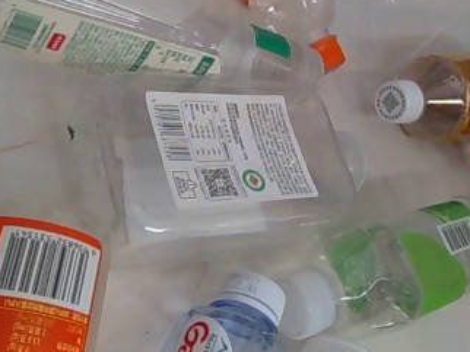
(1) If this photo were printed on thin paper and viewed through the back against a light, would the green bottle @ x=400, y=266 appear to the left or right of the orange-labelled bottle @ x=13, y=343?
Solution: left
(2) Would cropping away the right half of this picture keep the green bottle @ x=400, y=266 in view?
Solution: no
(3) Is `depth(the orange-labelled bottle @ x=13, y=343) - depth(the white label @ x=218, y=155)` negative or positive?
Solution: negative
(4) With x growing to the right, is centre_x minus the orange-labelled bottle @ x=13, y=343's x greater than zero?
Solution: yes
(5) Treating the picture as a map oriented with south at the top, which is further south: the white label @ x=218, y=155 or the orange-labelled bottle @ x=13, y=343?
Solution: the white label
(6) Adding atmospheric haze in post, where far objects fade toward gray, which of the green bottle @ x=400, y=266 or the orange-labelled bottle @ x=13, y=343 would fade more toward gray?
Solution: the green bottle
